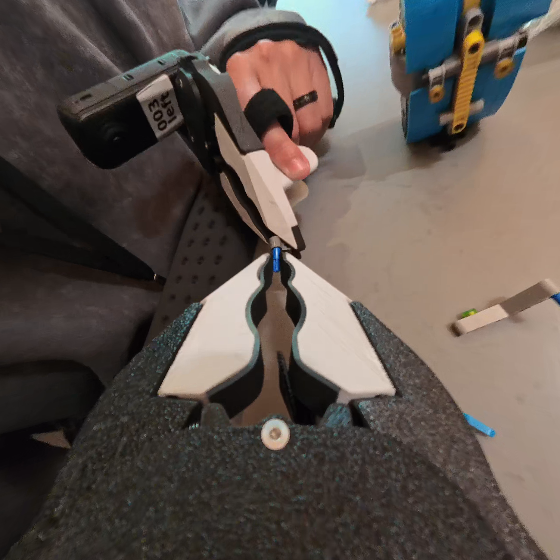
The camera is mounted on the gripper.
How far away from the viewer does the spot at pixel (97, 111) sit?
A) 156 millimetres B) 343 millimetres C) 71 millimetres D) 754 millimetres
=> A) 156 millimetres
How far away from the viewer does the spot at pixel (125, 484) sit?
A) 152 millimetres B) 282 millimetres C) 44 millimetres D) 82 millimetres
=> C) 44 millimetres
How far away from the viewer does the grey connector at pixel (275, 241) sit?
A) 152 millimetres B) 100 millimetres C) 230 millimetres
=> A) 152 millimetres
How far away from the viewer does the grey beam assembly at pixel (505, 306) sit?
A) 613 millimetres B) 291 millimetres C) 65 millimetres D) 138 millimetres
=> D) 138 millimetres
